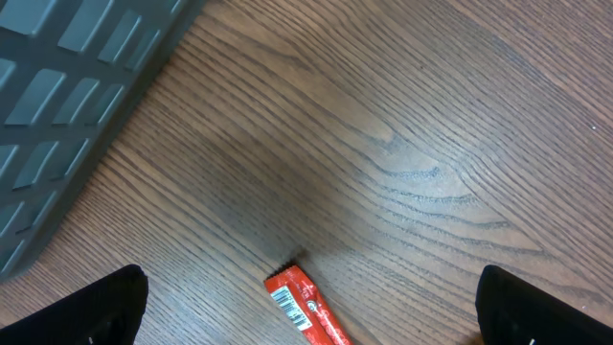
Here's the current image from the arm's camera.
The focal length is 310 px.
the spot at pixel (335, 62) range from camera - 8 inches
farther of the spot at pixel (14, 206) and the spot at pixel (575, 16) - The spot at pixel (575, 16)
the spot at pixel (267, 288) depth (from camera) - 9 inches
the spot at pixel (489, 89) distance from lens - 8 inches
